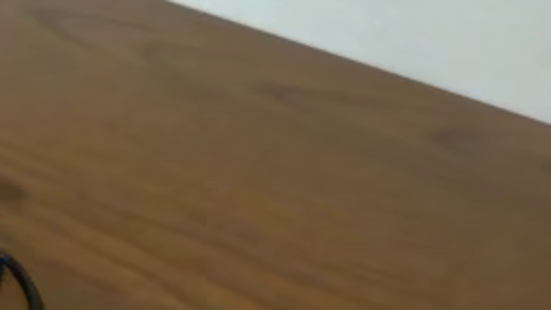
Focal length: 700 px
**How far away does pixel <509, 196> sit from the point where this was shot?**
0.476 metres

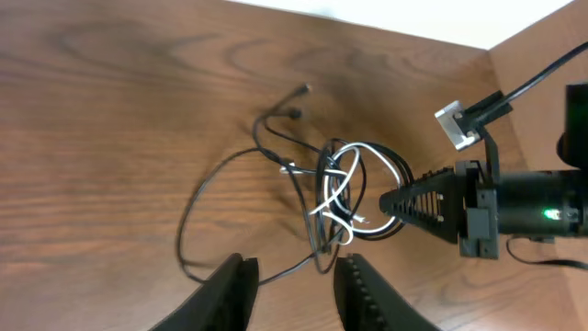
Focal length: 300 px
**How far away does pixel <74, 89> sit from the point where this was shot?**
0.338 metres

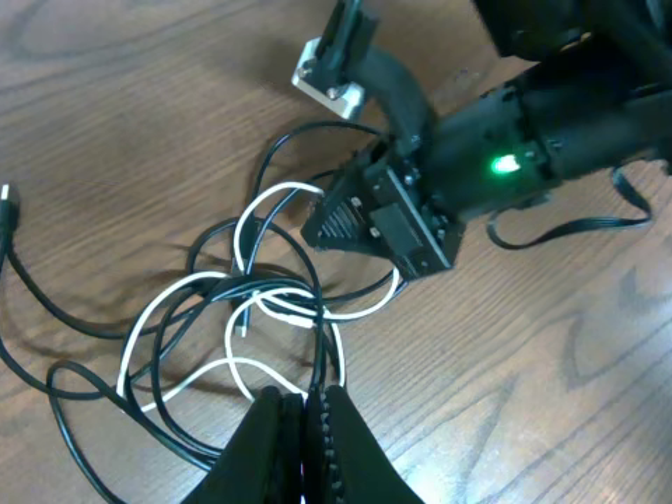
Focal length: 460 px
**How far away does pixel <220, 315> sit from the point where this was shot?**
0.322 metres

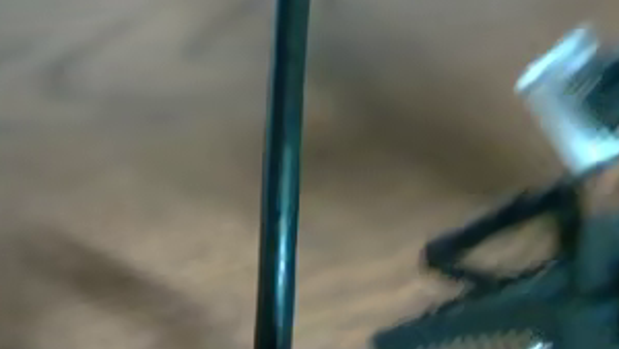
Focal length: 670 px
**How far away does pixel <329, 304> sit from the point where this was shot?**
0.463 metres

